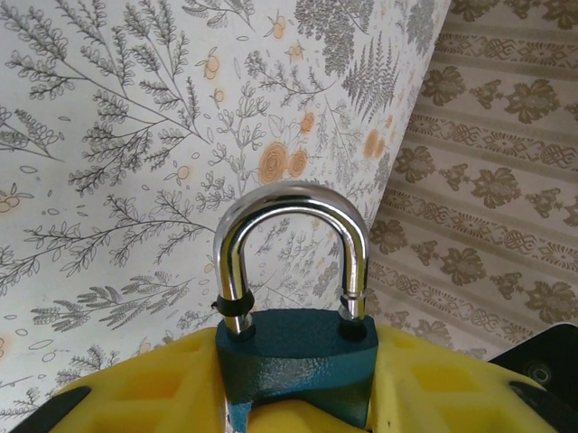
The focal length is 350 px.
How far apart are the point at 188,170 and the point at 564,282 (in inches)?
22.77

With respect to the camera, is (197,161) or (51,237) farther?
(197,161)

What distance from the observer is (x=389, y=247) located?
657 mm

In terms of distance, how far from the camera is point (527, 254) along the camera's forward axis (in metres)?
0.55

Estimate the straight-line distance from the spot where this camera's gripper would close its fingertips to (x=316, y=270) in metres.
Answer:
0.39

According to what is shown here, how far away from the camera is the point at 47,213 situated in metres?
0.17

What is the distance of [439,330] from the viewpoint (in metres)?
0.62

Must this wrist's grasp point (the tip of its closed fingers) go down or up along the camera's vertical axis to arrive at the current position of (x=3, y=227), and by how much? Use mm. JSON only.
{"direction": "up", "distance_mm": 30}

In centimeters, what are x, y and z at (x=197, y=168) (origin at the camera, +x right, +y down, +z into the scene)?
(-6.3, -3.3, 23.5)

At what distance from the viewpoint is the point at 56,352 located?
196 mm

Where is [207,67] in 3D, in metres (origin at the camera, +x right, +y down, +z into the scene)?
(-0.052, -0.091, 0.212)

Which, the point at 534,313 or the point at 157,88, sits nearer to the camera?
the point at 157,88

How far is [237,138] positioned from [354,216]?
0.20 metres

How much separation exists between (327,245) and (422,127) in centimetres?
30.8

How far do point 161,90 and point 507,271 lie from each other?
1.905 feet

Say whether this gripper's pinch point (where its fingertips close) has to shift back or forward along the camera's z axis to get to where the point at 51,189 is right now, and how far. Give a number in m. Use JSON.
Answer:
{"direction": "forward", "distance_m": 0.070}

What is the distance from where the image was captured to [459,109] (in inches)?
23.36

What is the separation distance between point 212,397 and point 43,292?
0.483 feet

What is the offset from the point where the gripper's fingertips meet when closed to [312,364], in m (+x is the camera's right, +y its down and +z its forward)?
(0.003, -0.003, -0.019)

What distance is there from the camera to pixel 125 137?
0.608ft

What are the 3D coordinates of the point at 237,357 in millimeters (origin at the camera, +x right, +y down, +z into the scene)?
(-12, 30, 76)

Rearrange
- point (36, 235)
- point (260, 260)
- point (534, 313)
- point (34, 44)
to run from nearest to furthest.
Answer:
1. point (34, 44)
2. point (36, 235)
3. point (260, 260)
4. point (534, 313)

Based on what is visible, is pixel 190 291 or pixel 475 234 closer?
pixel 190 291

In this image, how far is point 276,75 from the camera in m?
0.27

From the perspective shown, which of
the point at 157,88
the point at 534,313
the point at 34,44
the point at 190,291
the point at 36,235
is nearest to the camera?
the point at 34,44

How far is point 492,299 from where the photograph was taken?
0.57 meters

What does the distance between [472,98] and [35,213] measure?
62.6cm
